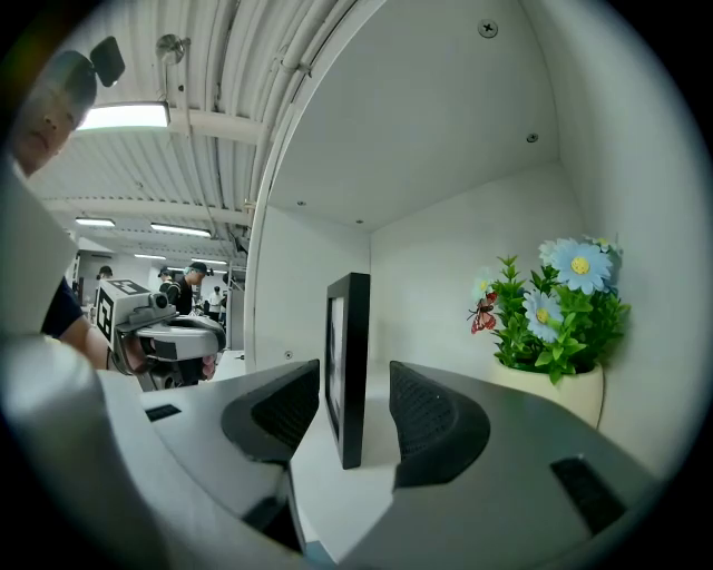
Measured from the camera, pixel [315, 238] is 13 in away.
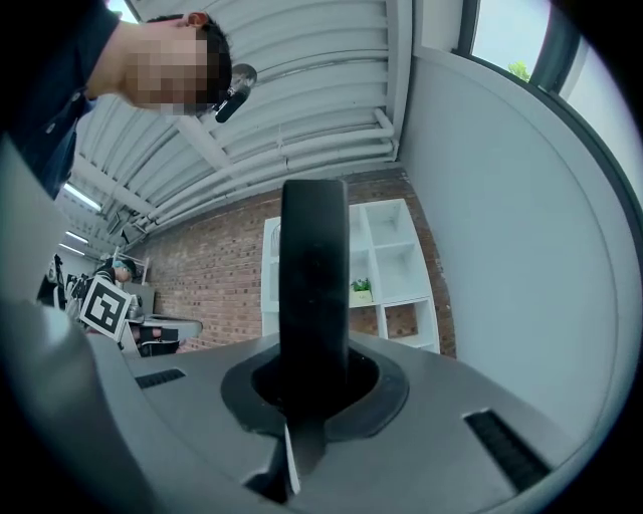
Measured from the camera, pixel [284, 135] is 51 in away.
